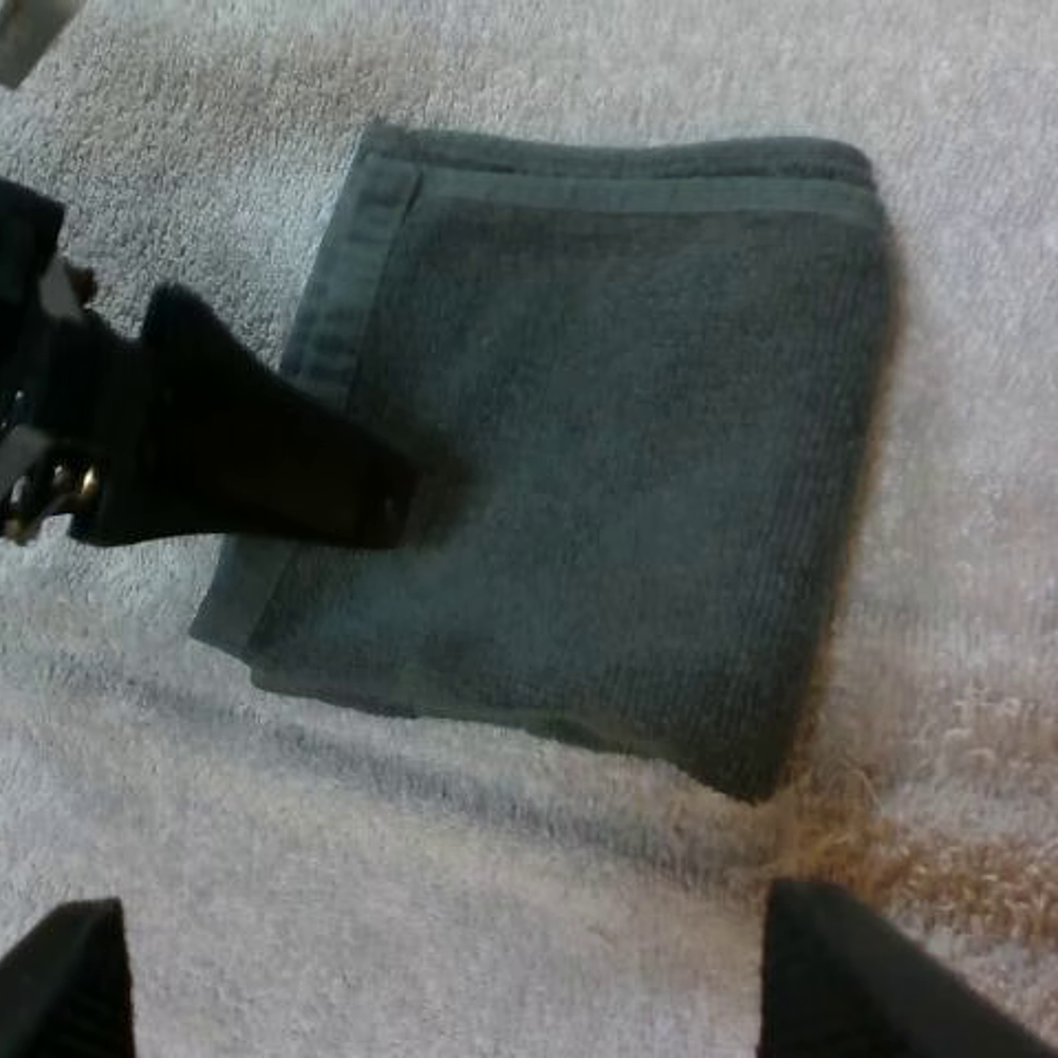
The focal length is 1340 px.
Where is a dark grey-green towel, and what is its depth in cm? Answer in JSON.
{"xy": [620, 347], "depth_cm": 34.7}
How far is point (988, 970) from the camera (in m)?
0.30
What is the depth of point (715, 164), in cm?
34.6
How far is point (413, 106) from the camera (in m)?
0.38
